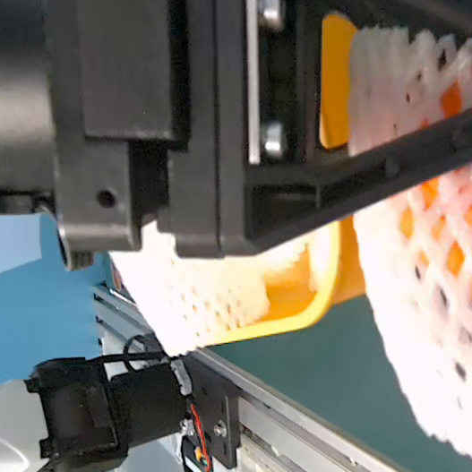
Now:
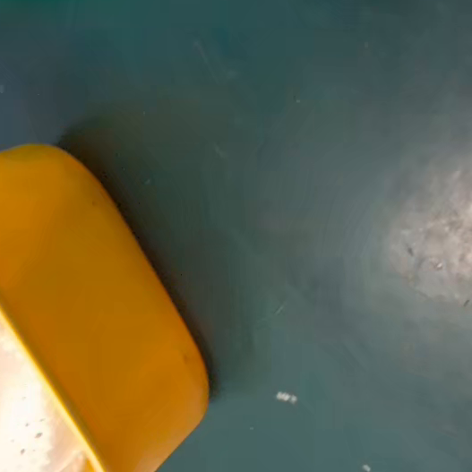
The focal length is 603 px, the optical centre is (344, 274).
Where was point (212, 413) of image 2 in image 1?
hidden
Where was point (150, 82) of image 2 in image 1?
out of view
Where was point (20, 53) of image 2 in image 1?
out of view
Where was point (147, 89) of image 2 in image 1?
out of view
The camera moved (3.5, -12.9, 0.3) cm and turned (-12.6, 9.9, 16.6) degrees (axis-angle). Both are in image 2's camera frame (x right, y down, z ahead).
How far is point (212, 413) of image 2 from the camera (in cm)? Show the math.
Same point in image 1: hidden, so can't triangulate
Estimated depth ≈ 30.7 cm
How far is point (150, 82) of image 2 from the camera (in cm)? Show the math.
Same point in image 1: out of view, so can't triangulate
Estimated depth ≈ 21.1 cm
